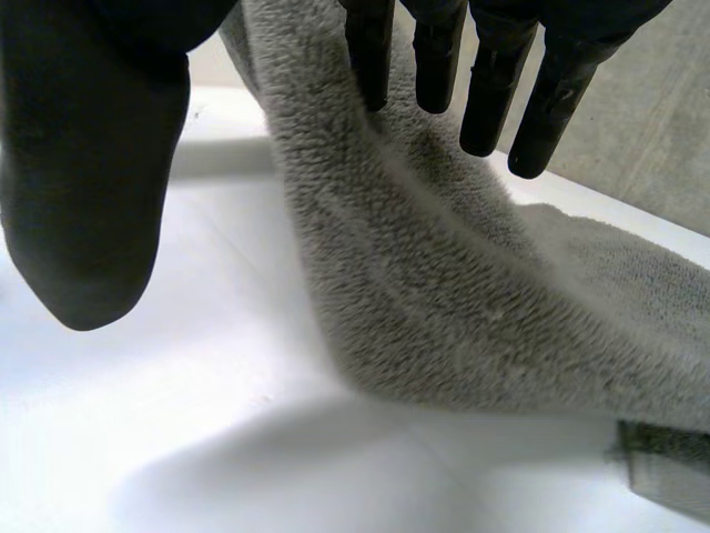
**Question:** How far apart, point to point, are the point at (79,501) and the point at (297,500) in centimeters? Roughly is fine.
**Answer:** My estimate is 7 cm.

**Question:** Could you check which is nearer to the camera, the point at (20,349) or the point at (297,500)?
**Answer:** The point at (297,500), it seems.

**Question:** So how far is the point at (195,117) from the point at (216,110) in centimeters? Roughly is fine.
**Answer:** That's roughly 6 cm.

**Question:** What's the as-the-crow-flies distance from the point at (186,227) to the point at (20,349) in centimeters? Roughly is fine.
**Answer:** Close to 12 cm.

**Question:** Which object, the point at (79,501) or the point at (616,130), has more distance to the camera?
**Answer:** I think the point at (616,130).

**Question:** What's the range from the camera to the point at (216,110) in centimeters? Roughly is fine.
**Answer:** 58 cm, roughly.

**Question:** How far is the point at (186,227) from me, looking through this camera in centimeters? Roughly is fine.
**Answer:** 27 cm or so.

